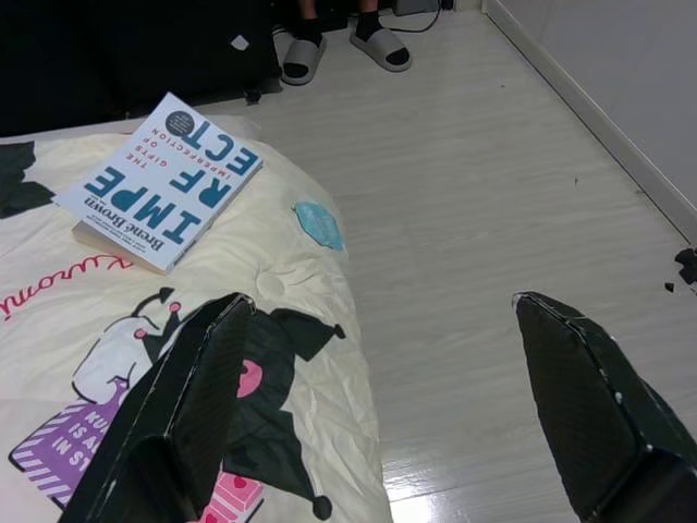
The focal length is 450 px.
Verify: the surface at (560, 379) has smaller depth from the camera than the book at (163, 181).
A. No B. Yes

B.

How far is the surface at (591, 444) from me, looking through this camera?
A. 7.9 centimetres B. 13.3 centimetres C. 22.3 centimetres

A.

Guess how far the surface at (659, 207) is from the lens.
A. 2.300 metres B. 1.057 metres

B.

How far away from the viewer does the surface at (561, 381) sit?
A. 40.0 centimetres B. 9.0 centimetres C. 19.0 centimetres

B.

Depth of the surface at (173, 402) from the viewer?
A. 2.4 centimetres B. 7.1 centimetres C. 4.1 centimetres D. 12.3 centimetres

B.

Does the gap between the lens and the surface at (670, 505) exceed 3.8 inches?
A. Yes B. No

B.

